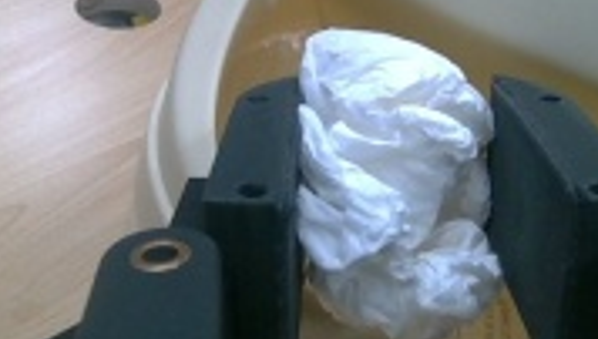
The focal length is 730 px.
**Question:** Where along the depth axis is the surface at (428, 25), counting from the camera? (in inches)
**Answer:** Roughly 4.7in.

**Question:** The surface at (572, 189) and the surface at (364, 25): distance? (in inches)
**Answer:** approx 2.6in

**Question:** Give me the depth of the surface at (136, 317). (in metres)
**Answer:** Approximately 0.063m.

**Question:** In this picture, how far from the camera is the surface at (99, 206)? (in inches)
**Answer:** Roughly 12.1in from the viewpoint.

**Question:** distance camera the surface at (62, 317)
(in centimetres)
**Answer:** Close to 26.5cm.

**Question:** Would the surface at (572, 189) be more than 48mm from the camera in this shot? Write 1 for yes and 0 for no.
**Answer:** 1

